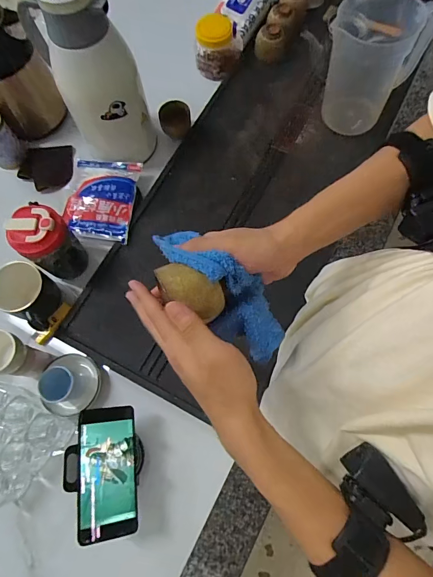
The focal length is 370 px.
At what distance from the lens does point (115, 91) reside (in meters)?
0.628

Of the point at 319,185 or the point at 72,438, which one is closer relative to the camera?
the point at 72,438

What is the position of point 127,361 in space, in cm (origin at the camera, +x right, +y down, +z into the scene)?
(-14.8, 12.3, 61.1)

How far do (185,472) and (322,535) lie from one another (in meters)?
0.358

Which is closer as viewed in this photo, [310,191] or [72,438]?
[72,438]

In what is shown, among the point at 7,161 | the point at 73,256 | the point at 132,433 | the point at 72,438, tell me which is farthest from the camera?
the point at 7,161

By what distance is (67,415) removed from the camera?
23.17 inches

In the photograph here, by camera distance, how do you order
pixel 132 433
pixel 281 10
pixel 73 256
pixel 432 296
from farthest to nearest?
pixel 281 10 > pixel 73 256 > pixel 132 433 > pixel 432 296

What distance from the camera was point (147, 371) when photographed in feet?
1.992

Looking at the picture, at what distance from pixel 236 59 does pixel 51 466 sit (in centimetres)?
89.8

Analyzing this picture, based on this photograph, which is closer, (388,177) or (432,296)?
(432,296)

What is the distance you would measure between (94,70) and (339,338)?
1.827 ft

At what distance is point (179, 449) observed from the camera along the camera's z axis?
597 mm

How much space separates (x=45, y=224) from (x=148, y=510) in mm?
470

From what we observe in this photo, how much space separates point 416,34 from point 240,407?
0.717 meters

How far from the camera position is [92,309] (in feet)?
2.028

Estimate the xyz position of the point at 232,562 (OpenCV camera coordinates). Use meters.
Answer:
(0.049, 0.853, 1.137)

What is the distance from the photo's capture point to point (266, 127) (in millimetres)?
780

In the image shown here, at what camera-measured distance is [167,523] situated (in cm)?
56.6

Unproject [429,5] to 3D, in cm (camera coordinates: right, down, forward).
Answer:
(35.4, -47.0, 60.7)

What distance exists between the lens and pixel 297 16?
780 mm

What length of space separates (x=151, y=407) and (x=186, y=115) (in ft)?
1.890

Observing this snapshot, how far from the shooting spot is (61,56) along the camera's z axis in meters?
0.551
